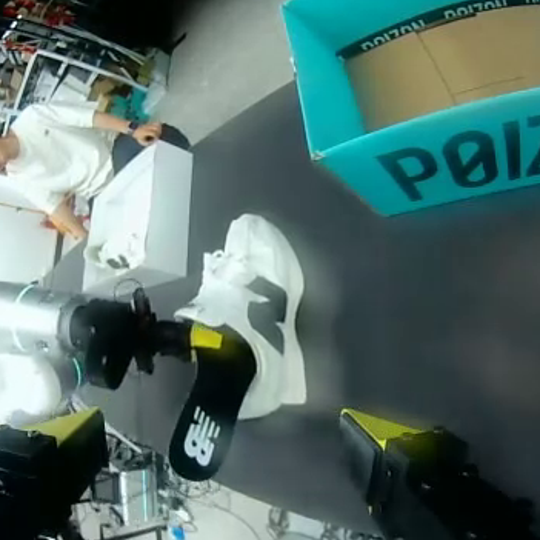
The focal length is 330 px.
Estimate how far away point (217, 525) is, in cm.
153.0
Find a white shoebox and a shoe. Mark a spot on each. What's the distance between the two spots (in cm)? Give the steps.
White shoebox: pixel (153, 233), depth ≈ 59.0 cm
Shoe: pixel (253, 290), depth ≈ 40.9 cm
Offset in the image plane ≈ 20.3 cm
Depth offset = 59.0 - 40.9 = 18.1 cm
Distance = √(offset in the image plane² + depth offset²) = √(20.3² + 18.1²) = 27.2 cm
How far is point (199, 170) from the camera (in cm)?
66.0
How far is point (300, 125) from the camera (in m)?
0.465
